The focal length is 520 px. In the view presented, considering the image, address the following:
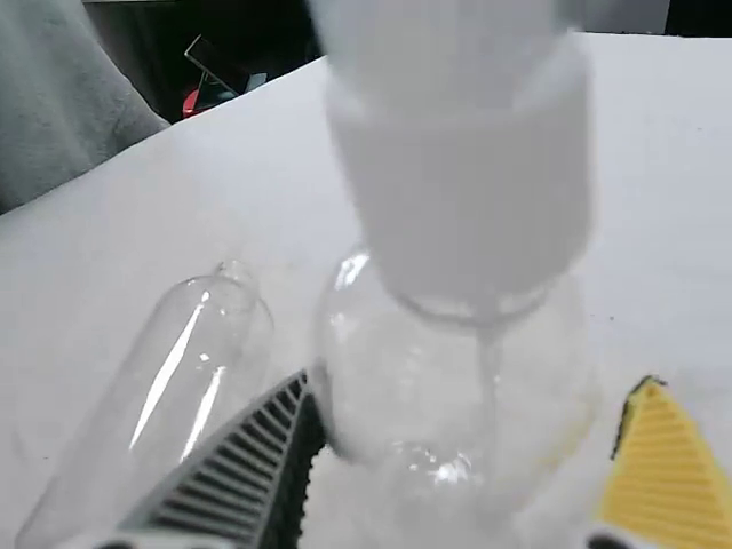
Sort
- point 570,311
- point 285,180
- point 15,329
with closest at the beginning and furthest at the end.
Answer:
point 570,311 → point 15,329 → point 285,180

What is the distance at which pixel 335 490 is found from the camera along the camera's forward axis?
14.3cm

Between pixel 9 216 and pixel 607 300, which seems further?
pixel 9 216

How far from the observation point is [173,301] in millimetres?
229

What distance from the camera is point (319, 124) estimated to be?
0.370 metres

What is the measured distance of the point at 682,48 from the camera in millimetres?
382

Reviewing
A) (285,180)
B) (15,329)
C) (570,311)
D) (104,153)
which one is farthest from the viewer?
(104,153)

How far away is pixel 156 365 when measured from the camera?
198 millimetres

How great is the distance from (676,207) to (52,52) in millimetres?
396

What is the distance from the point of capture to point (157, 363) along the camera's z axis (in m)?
0.199

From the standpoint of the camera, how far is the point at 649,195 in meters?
0.242

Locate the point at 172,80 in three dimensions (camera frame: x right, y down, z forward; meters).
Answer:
(-0.592, -0.588, 1.570)

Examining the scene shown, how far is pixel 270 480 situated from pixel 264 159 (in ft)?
0.905

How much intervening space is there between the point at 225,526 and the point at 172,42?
1687mm

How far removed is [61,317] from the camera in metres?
0.235

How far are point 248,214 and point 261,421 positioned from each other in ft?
0.660

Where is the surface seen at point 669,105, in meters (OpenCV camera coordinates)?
(0.182, -0.102, 0.312)

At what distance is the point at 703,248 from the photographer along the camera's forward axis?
0.206 metres

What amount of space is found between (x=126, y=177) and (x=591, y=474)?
328mm

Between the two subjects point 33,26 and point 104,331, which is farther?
point 33,26

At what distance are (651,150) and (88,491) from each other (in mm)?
294

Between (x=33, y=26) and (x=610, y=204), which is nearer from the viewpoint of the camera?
(x=610, y=204)

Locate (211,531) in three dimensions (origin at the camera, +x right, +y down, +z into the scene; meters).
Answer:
(-0.024, 0.039, 0.078)
